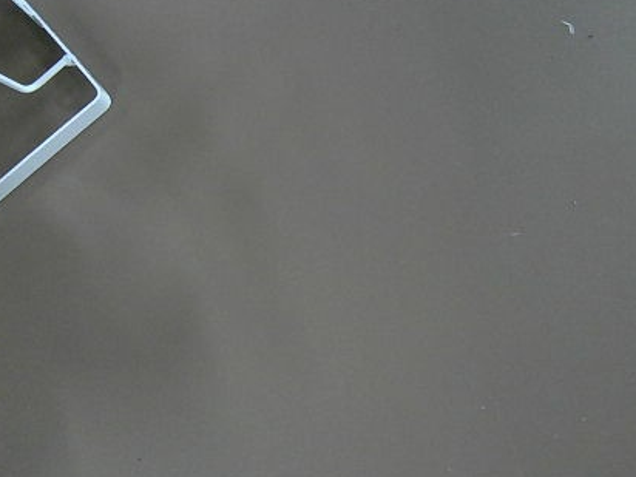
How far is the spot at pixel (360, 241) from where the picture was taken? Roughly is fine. approximately 343 millimeters
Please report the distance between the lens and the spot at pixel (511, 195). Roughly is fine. approximately 341 millimeters
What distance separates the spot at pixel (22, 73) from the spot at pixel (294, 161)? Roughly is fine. approximately 145 millimeters
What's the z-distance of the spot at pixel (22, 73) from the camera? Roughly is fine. approximately 362 millimeters
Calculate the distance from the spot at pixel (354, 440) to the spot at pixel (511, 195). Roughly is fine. approximately 137 millimeters
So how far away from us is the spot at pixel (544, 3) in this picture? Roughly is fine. approximately 350 millimeters
